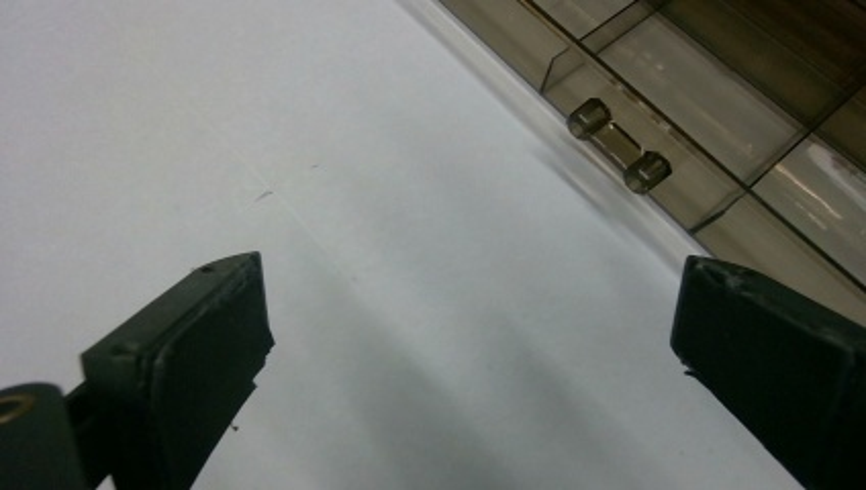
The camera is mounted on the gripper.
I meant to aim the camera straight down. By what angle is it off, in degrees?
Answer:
20
